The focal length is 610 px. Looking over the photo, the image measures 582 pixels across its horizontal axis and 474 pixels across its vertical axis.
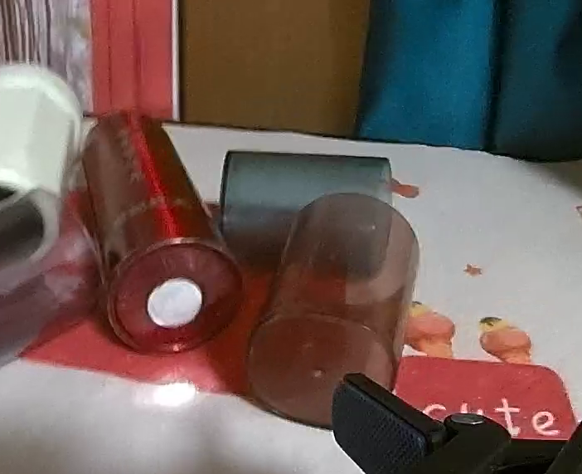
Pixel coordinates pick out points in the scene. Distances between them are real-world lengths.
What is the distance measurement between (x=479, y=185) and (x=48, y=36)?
542 mm

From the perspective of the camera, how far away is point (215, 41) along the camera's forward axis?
69.3 centimetres

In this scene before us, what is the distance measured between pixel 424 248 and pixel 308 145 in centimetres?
17.4

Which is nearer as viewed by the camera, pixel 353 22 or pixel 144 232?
pixel 144 232

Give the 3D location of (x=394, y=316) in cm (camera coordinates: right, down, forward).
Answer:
(4.2, 3.1, 24.2)

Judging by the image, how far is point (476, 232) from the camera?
42.1 cm

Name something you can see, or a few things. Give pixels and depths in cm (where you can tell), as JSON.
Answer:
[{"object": "brown see-through cup", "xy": [333, 309]}, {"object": "grey cup", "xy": [293, 183], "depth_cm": 31.9}, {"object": "cream cup", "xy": [11, 158], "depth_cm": 29.9}, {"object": "red metallic cup", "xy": [161, 241], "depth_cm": 25.8}]

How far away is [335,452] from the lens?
0.243 metres

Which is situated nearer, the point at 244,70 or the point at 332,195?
the point at 332,195

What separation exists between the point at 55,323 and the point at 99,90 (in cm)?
54.8

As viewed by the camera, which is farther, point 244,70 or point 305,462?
point 244,70

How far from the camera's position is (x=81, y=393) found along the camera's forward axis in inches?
9.93

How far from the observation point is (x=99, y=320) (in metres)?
0.293

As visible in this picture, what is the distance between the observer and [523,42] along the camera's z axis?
1.570 feet

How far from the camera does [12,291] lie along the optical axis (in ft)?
0.785

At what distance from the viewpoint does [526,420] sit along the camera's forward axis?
0.268 metres

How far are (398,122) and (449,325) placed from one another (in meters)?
0.278

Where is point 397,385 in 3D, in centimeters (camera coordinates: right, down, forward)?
(5.2, 6.8, 28.1)
